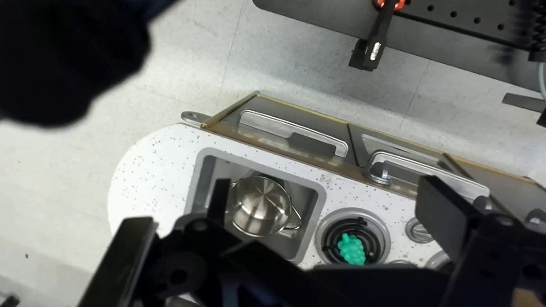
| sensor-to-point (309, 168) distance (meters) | 0.625 |
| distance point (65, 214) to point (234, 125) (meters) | 1.191 |
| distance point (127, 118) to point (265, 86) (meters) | 0.559 |
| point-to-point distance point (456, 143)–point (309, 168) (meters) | 0.746 |
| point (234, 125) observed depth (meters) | 0.736 |
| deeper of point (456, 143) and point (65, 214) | point (65, 214) |
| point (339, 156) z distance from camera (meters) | 0.750 |
